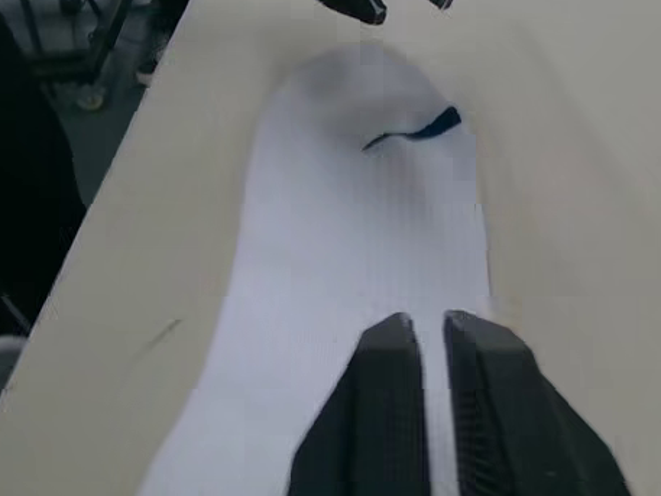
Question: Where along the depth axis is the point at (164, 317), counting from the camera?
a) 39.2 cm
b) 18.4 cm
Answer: b) 18.4 cm

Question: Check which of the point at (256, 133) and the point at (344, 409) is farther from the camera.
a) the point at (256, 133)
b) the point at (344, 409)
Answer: a) the point at (256, 133)

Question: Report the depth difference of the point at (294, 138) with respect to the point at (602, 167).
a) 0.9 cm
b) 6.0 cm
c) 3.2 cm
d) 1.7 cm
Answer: c) 3.2 cm

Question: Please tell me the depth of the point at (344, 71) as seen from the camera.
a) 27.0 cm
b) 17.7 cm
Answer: a) 27.0 cm

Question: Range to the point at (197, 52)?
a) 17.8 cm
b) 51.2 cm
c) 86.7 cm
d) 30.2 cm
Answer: d) 30.2 cm

